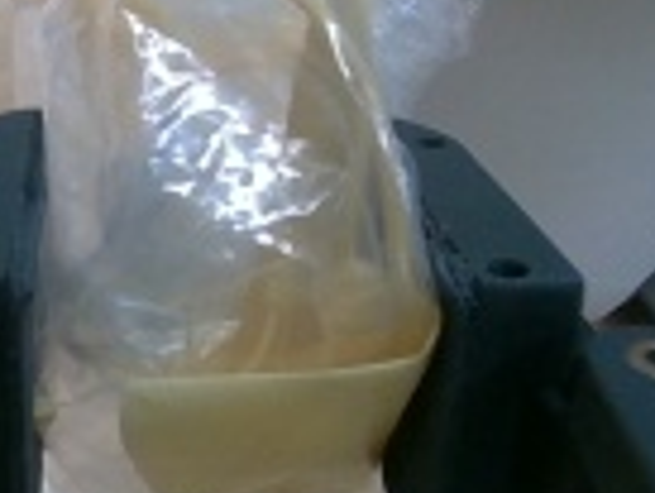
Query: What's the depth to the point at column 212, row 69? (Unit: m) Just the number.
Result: 0.095
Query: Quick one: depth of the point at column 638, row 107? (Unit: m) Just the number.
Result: 0.232
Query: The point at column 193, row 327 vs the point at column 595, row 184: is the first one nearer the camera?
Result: yes
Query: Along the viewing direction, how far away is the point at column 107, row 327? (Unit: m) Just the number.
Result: 0.088
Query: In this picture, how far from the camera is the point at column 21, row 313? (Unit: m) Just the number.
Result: 0.080
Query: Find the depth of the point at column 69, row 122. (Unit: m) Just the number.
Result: 0.096
